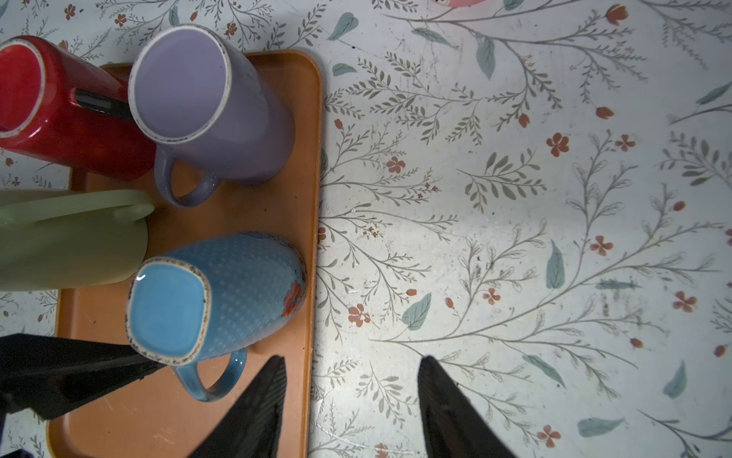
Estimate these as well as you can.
Query: So in this shot, is the red mug @ (59, 118) right or left of the purple mug @ (221, 118)?
Result: left
Query: Ignoring left and right, is the purple mug @ (221, 118) up or down from the pale green mug @ (67, 237) in the picture?
Result: up
Query: In the photo, does the purple mug @ (221, 118) lie right or left of the pale green mug @ (67, 237)?
Result: right
Query: Is advancing the gripper 3 inches too little to take its fingertips up to the pale green mug @ (67, 237)?
Result: yes
Query: Measured from the red mug @ (59, 118), is the pale green mug @ (67, 237) up or down in the camera frame?
Result: down
